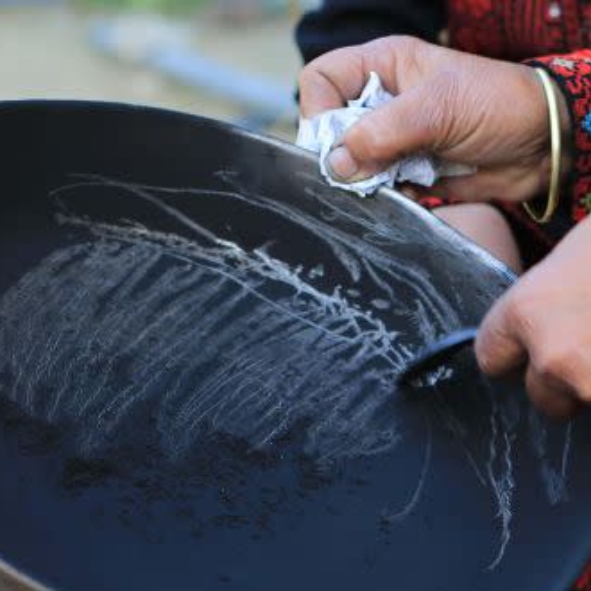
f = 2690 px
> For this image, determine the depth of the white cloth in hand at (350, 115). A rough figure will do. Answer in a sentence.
The depth is 122 centimetres.
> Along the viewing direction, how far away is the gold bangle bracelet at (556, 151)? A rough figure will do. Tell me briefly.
127 centimetres from the camera.
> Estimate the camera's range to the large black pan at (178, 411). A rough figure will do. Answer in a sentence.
The depth is 115 centimetres.
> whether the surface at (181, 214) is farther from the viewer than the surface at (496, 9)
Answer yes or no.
No
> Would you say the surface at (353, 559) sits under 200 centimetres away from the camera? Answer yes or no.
Yes
